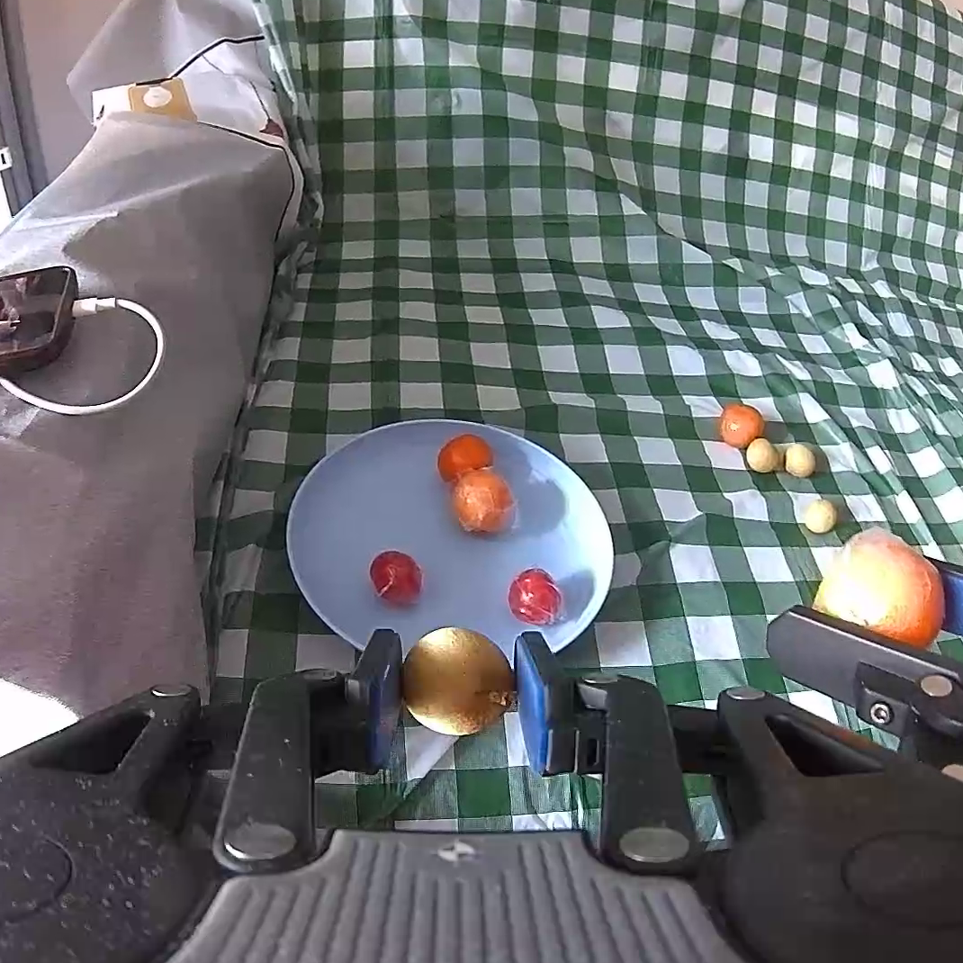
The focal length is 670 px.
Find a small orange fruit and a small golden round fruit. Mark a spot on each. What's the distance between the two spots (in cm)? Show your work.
Small orange fruit: at (741, 423), depth ~ 50.0 cm
Small golden round fruit: at (455, 679), depth ~ 13.6 cm
Offset in the image plane ~ 24.1 cm
Depth offset = 50.0 - 13.6 = 36.4 cm
Distance = sqrt(offset in the image plane**2 + depth offset**2) = sqrt(24.1**2 + 36.4**2) = 43.7 cm
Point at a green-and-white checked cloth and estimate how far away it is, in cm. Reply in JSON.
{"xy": [661, 243], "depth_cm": 65.6}
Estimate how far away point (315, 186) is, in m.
0.61
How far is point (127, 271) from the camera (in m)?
0.34
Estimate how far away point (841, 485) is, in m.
0.49
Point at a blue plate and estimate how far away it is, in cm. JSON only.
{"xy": [337, 533], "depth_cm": 39.7}
